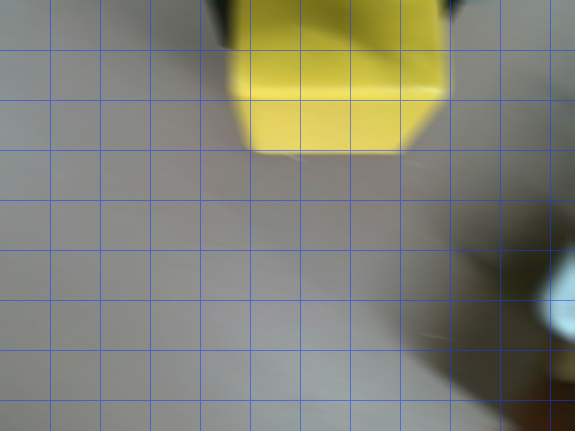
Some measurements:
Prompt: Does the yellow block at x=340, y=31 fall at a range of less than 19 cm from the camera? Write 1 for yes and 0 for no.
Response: 1

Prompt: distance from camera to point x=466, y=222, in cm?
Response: About 41.4 cm

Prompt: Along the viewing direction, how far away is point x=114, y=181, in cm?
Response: About 40.0 cm

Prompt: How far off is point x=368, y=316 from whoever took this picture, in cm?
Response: About 40.5 cm

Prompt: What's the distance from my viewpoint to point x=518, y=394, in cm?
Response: About 40.8 cm

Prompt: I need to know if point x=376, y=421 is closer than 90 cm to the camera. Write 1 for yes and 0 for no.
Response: 1

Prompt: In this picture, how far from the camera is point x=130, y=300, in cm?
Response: About 39.5 cm

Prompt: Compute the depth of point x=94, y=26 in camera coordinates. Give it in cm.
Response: About 40.7 cm

